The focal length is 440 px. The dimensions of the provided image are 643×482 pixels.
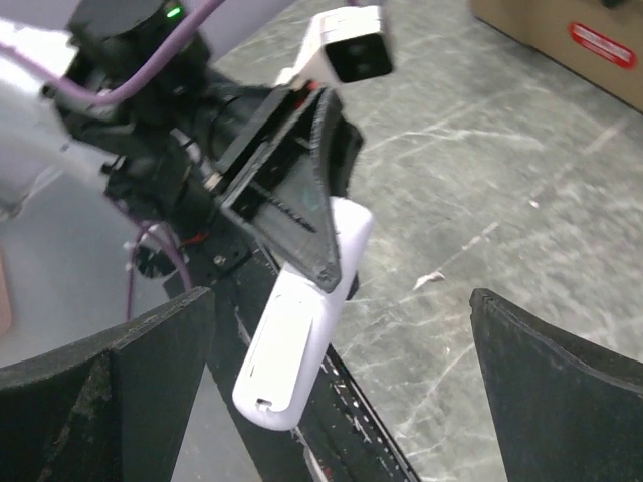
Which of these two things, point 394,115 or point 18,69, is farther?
point 394,115

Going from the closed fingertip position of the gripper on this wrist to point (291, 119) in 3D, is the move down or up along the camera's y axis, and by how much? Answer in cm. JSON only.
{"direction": "up", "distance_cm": 9.3}

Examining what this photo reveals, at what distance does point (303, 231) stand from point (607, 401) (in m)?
0.20

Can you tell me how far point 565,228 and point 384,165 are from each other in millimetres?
211

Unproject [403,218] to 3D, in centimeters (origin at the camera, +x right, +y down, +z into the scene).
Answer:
(9.2, -2.5, 48.0)

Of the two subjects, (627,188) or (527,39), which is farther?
(527,39)

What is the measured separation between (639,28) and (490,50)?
194 mm

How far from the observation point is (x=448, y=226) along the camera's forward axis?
18.00 inches

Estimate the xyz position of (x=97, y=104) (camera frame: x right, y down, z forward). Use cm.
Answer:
(-14.7, -9.0, 29.9)

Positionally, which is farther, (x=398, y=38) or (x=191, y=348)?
(x=398, y=38)

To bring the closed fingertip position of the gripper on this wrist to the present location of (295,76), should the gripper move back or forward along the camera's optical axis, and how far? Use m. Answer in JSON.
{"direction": "forward", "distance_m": 0.120}

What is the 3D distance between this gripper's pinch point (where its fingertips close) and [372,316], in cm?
30.8

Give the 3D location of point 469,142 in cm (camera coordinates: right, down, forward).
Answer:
(17.1, -11.4, 48.8)

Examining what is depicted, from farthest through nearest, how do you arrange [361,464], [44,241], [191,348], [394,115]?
[44,241] → [394,115] → [361,464] → [191,348]

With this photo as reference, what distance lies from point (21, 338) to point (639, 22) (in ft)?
2.58

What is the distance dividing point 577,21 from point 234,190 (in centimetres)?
38.6

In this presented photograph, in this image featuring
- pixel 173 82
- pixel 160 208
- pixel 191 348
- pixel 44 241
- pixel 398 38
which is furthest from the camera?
pixel 44 241

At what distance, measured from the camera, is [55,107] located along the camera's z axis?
0.32 metres

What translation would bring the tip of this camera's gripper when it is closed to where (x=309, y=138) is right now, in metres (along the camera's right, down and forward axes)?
(-0.013, -0.081, 0.121)

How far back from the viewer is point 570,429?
0.07 meters

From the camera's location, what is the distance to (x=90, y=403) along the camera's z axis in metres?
0.08

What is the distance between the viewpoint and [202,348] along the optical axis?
0.466 feet

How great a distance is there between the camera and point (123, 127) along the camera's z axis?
32.5cm

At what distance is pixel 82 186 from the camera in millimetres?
689

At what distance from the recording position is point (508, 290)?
1.339 feet

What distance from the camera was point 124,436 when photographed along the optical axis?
0.311 ft

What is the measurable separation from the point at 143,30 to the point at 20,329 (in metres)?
0.53
